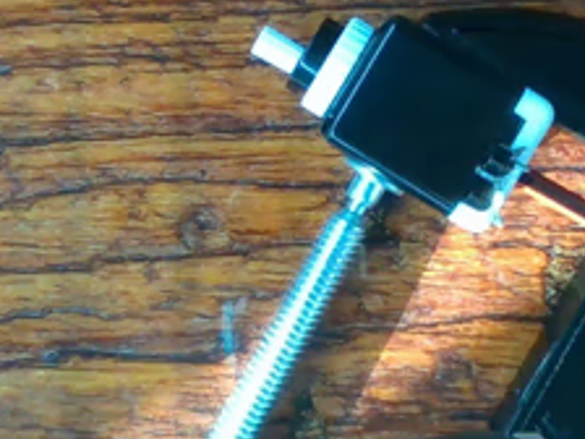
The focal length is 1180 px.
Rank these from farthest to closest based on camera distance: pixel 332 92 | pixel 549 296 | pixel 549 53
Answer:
pixel 549 296 > pixel 549 53 > pixel 332 92

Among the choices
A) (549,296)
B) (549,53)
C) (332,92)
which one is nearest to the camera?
(332,92)

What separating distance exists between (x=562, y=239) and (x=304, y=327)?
99 millimetres

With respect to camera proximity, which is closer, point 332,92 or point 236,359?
point 332,92

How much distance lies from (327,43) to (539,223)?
0.12 metres

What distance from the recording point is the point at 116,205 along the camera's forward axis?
0.43 meters

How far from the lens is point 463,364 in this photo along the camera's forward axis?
17.02 inches

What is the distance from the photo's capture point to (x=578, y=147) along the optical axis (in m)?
0.42

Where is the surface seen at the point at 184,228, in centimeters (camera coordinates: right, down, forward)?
(-3.9, 0.3, 42.7)

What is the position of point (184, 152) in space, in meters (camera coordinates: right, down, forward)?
(-0.039, -0.024, 0.425)

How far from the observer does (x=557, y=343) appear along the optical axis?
1.363 feet

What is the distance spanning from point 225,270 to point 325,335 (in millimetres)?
43

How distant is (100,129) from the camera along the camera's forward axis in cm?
42.4

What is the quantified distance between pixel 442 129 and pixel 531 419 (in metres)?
0.13

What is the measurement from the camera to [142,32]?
42.2 cm

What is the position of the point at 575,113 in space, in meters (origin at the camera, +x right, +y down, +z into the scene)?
(0.098, -0.037, 0.405)

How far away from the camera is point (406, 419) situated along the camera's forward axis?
43.4cm

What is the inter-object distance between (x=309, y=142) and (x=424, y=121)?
0.09 m

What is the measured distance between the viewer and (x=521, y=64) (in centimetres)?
40.2

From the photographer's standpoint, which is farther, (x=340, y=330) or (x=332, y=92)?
(x=340, y=330)

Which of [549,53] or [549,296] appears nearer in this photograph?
[549,53]

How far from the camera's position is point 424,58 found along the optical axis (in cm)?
34.4

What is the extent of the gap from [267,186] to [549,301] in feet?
0.36
